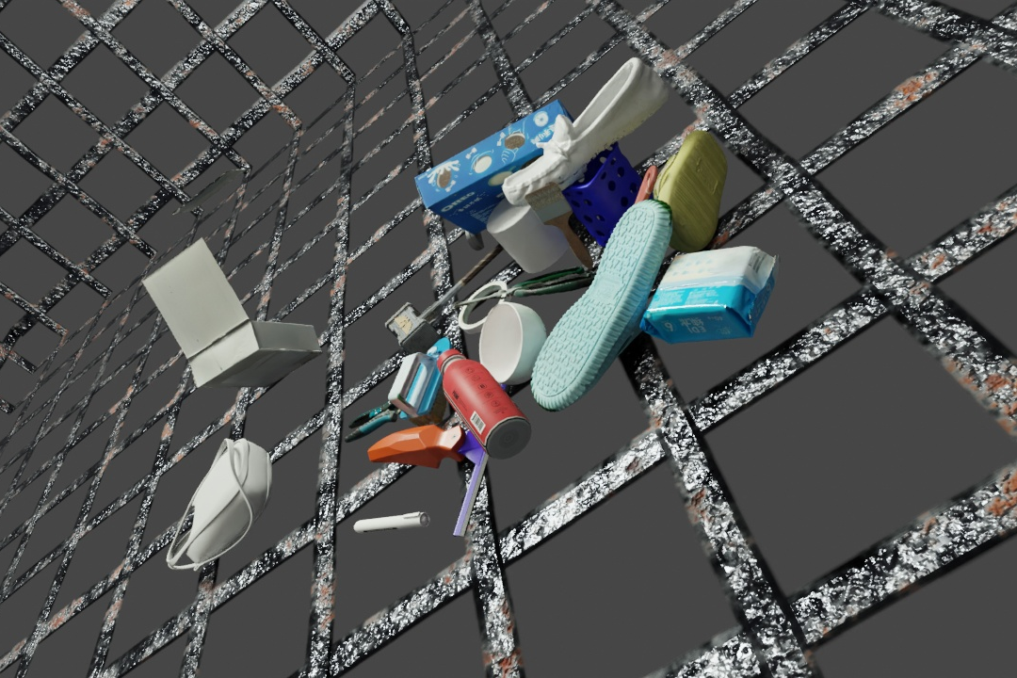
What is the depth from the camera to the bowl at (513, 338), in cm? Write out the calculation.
Opposite edges: (512, 302), (512, 385)
Real span parallel to the image plane ≈ 10.6 cm
Apparent span = 385 − 302 = 83 px
Focal length ≈ 860 px
Distance = focal length × real span ÷ apparent span = 860 × 10.6 ÷ 83 = 109.8 cm
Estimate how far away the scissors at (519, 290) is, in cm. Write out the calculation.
Opposite edges: (462, 301), (594, 274)
Real span parallel to the image plane ≈ 17.1 cm
Apparent span = √((594 − 462)² + (301 − 274)²) = 135 px
Distance = focal length × real span ÷ apparent span = 860 × 17.1 ÷ 135 = 108.9 cm
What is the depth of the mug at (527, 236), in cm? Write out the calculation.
Opposite edges: (496, 205), (555, 263)
Real span parallel to the image plane ≈ 12.1 cm
Apparent span = √((555 − 496)² + (263 − 205)²) = 83 px
Distance = focal length × real span ÷ apparent span = 860 × 12.1 ÷ 83 = 125.4 cm
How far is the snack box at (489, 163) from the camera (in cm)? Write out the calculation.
Opposite edges: (420, 196), (568, 114)
Real span parallel to the image plane ≈ 25.1 cm
Apparent span = √((568 − 420)² + (196 − 114)²) = 169 px
Distance = focal length × real span ÷ apparent span = 860 × 25.1 ÷ 169 = 127.7 cm
